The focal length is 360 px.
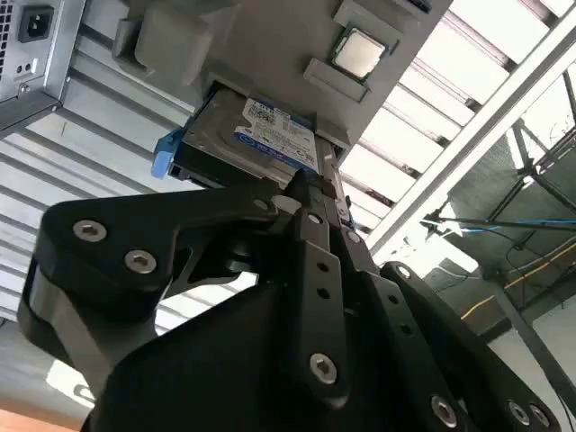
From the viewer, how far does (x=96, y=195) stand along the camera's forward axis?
383mm

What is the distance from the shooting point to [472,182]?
125.7cm

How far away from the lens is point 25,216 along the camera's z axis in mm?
396

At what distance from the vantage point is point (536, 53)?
29.3cm

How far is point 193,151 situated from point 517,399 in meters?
0.16

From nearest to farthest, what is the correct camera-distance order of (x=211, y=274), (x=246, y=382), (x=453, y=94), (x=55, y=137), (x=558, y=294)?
(x=246, y=382)
(x=211, y=274)
(x=453, y=94)
(x=55, y=137)
(x=558, y=294)

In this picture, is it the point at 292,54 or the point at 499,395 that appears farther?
the point at 292,54

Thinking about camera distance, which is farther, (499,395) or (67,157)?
(67,157)

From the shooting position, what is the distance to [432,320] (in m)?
0.10

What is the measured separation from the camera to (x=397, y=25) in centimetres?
27.3

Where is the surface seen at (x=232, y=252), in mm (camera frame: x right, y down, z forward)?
(-16, 11, 106)

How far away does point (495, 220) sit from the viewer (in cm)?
131.3

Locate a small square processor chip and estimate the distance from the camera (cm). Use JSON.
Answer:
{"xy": [359, 52], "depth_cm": 28.0}

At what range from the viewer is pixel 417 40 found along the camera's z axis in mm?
282

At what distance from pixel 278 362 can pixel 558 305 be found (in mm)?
1860

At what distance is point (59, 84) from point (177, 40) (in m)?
0.21

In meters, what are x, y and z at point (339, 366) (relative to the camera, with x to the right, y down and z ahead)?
(0.010, 0.028, 0.066)

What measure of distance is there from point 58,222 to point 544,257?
171.6cm
